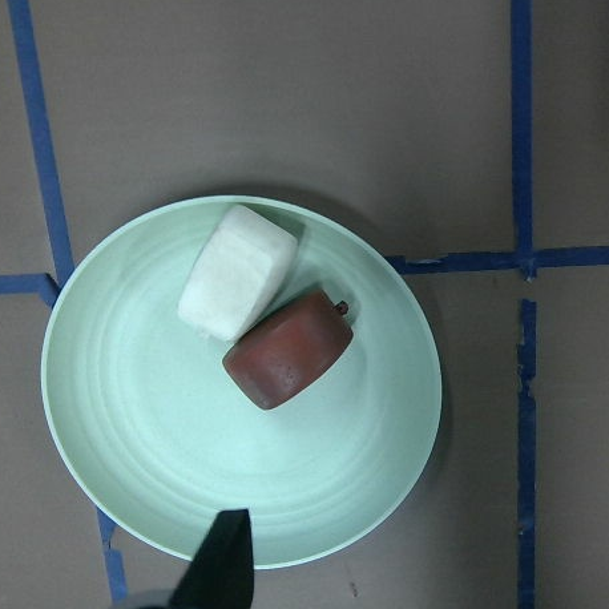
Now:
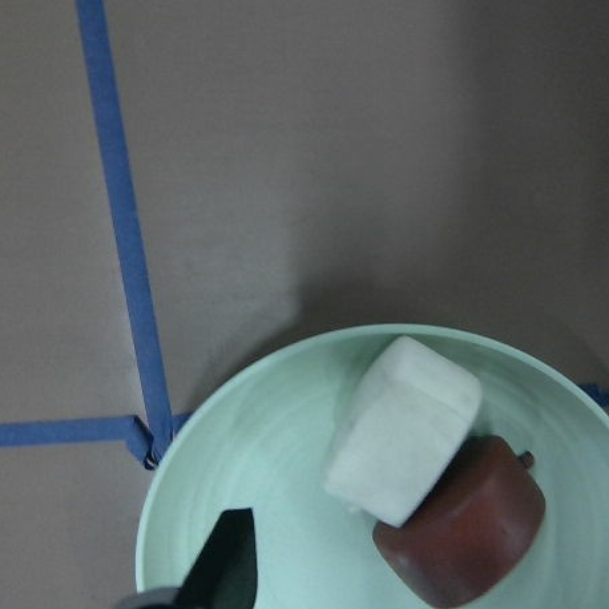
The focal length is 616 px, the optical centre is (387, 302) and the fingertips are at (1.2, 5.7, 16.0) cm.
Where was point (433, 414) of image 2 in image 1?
[250, 253]
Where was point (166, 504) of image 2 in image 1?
[66, 333]
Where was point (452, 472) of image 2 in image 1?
[279, 309]
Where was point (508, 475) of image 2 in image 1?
[318, 309]
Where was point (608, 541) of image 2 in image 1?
[407, 373]
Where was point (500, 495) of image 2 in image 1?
[310, 322]
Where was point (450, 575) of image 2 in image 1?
[269, 377]
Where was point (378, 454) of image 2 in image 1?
[212, 285]
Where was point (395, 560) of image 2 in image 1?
[233, 371]
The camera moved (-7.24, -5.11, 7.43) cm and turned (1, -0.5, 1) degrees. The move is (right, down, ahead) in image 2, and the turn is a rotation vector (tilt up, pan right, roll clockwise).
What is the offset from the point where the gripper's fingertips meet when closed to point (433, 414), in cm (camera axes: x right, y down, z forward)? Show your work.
In image 1: (250, 253)
Lens distortion: small
Corrected for the turn = (250, 253) rotated by (-1, 0.5, -1) degrees = (255, 266)
Shift in x = 255 - 433 = -178 px
Pixels from centre = 255 - 387 = -132 px
Depth = (focal length * move right - pixels from centre * move ahead) / shift = (616 * (-7.24) - (-132) * 7.43) / (-178) = (-4459.84 - (-980.76)) / (-178) = -3479.08 / (-178) = 19.5 cm
Right of the camera = (x - centre x) * depth / focal length = (433 - 387) * 19.5 / 616 = 1.5 cm
Down from the camera = (y - centre y) * depth / focal length = (414 - 302) * 19.5 / 616 = 3.5 cm
From the fingertips = (right, down, depth) - fingertips = (1.5, 3.5, 19.5) - (1.2, 5.7, 16.0) = (0.3, -2.2, 3.5) cm
Would the fingertips close on that exact spot? no
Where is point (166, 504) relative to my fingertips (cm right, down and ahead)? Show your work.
In image 1: (66, 333)
Lens distortion: small
Corrected for the turn = (66, 333) rotated by (-1, 0.5, -1) degrees = (73, 349)
Shift in y = 349 - 504 = -155 px
Pixels from centre = 349 - 302 = 47 px
Depth = (focal length * move down - pixels from centre * move ahead) / shift = (616 * (-5.11) - 47 * 7.43) / (-155) = (-3147.76 - 349.21) / (-155) = -3496.97 / (-155) = 22.6 cm
Right of the camera = (x - centre x) * depth / focal length = (166 - 387) * 22.6 / 616 = -8.1 cm
Down from the camera = (y - centre y) * depth / focal length = (504 - 302) * 22.6 / 616 = 7.4 cm
From the fingertips = (right, down, depth) - fingertips = (-8.1, 7.4, 22.6) - (1.2, 5.7, 16.0) = (-9.3, 1.7, 6.6) cm
Would the fingertips close on that exact spot? no
